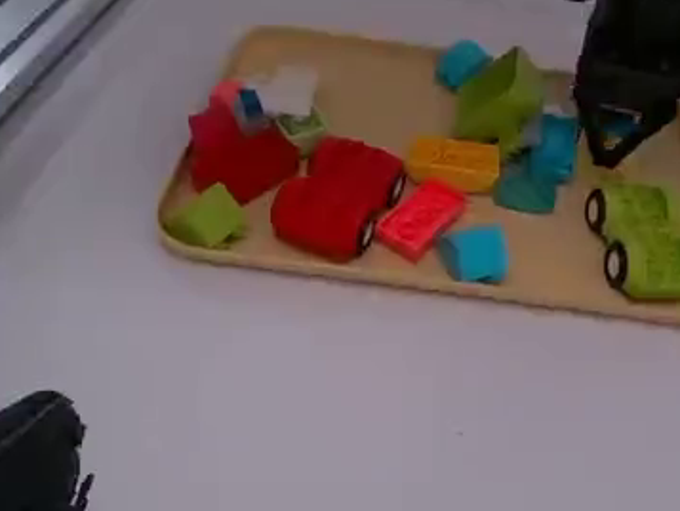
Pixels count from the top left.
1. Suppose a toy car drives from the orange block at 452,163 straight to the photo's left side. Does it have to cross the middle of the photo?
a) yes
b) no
a)
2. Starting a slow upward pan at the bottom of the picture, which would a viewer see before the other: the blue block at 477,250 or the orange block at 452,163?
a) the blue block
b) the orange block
a)
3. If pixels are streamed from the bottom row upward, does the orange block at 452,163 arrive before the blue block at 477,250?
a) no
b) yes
a)
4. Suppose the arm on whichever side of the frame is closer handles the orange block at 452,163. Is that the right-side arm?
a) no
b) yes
b)
